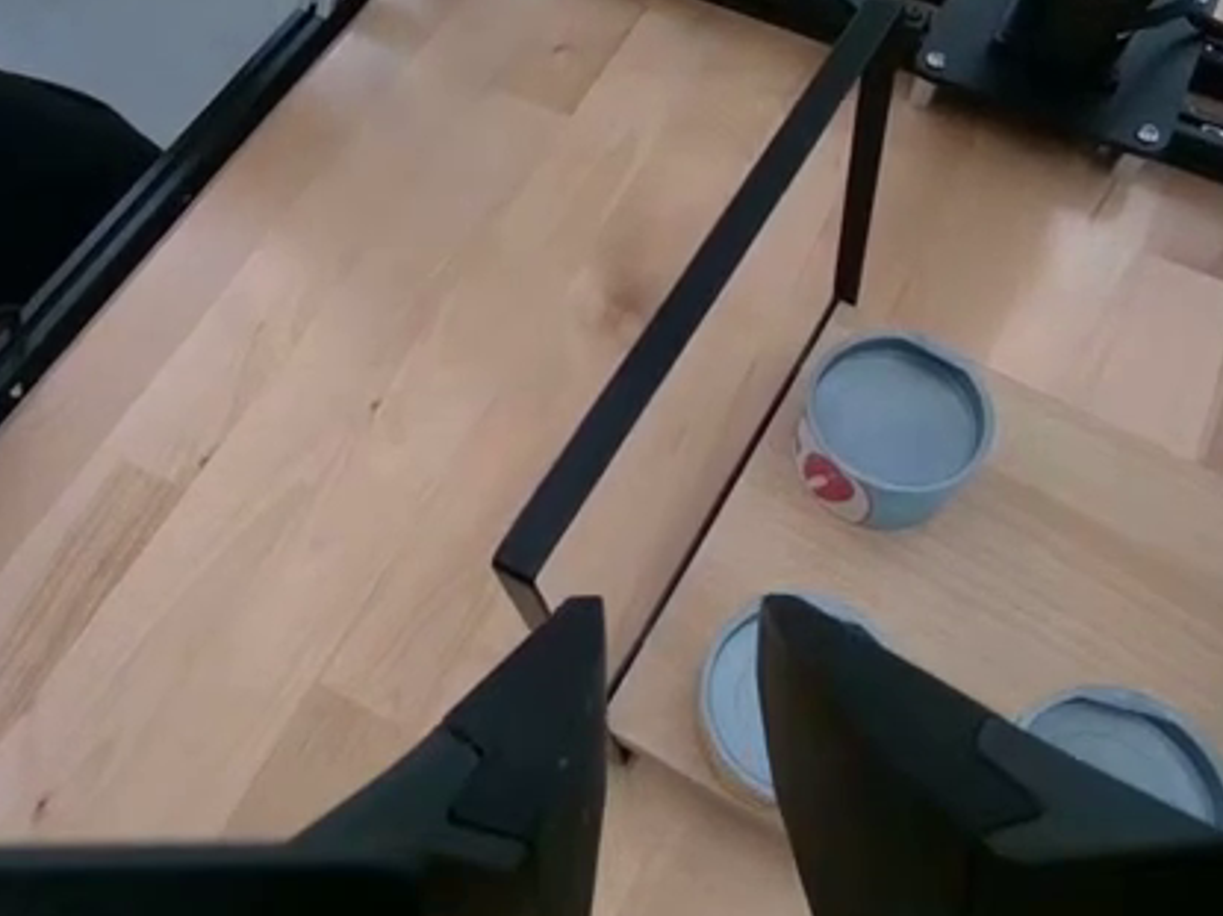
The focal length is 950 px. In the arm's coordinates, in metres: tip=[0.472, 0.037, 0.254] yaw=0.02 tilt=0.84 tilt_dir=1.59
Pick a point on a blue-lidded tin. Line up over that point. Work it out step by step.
Blue-lidded tin: pixel (894, 434)
Spot straight below the gripper: (633, 869)
Gap right in the picture ~ 0.092 m
Gap up in the picture ~ 0.135 m
Picture right, in the arm's axes = (cos(yaw), sin(yaw)) = (cos(0.02), sin(0.02)) = (1.000, 0.020)
Picture up, in the arm's axes = (-sin(yaw), cos(yaw)) = (-0.020, 1.000)
Move = gap right * picture right + gap up * picture up = 0.092 * (1.000, 0.020) + 0.135 * (-0.020, 1.000) = (0.089, 0.137) m
New position = tip + move = (0.472, 0.037) + (0.089, 0.137) = (0.561, 0.174) m
Length of the move = sqrt(0.089**2 + 0.137**2) = 0.163 m
Lined up before the move (within 0.02 m)? 0.163 >= 0.02, so no
